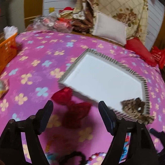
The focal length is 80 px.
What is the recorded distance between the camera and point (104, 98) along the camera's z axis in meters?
0.24

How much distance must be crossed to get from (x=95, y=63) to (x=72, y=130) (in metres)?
0.27

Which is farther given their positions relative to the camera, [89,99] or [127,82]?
[127,82]

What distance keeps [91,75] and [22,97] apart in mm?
244

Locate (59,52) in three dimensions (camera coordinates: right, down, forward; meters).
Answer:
(-0.108, -0.141, 0.339)

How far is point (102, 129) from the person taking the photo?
0.583ft

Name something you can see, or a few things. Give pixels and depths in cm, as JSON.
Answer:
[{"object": "red bow", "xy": [71, 105], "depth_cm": 18.2}]

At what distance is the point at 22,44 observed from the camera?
1.089 ft

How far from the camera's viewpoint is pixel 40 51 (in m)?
0.32

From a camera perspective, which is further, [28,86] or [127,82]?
[127,82]

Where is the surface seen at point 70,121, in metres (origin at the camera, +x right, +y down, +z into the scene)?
(-0.029, 0.097, 0.177)

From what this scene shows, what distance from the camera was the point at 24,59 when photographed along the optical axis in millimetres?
274

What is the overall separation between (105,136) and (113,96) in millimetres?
131

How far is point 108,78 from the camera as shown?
291 millimetres

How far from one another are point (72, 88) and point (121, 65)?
0.26 metres

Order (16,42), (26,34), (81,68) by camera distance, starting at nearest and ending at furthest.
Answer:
(81,68), (16,42), (26,34)

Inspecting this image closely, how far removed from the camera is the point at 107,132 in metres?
0.17

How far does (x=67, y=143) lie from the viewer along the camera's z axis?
0.14 metres
